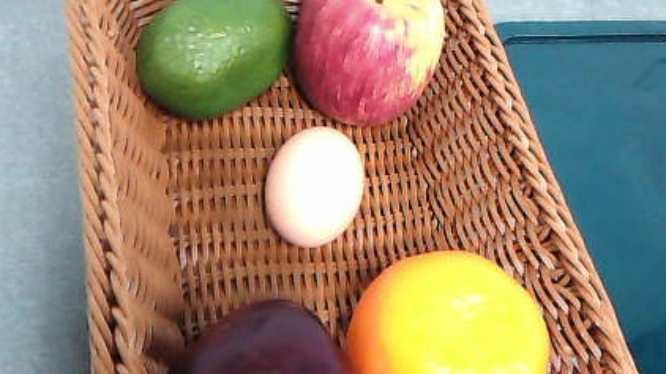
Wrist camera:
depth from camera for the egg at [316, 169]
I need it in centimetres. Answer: Approximately 30.9 centimetres.
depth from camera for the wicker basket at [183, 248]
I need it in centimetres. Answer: Approximately 32.0 centimetres.
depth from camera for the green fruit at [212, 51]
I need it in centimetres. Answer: Approximately 31.4 centimetres.
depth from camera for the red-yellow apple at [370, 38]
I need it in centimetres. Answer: Approximately 31.6 centimetres.
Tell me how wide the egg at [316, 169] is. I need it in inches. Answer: Best guess: 1.7 inches.
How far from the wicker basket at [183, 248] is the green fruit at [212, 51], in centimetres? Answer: About 8.8 centimetres, straight-line.
